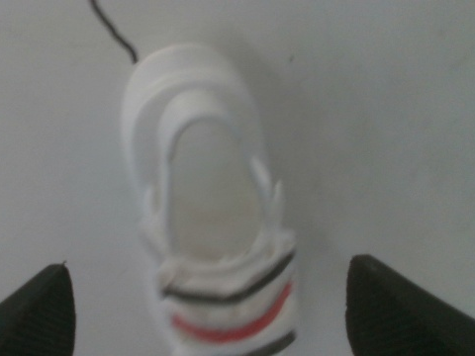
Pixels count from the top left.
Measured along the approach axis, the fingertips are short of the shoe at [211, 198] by 0.037 m.
